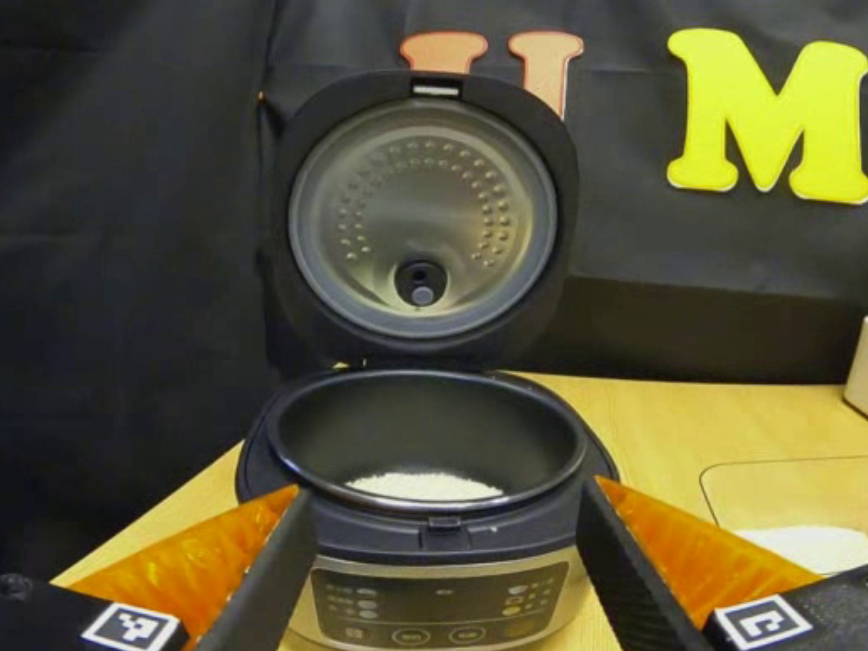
If a lamp at the camera lit two equally pale objects, which would get less light, the lid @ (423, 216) or the rice cooker? The lid
With focus locked on the rice cooker, does the lid sit in front of the focus or behind the focus? Behind the focus
Ranked by vertical place in the image, with rank 1 nearest the top edge, which of the rice cooker or the lid has the higher-numbered rank? The rice cooker
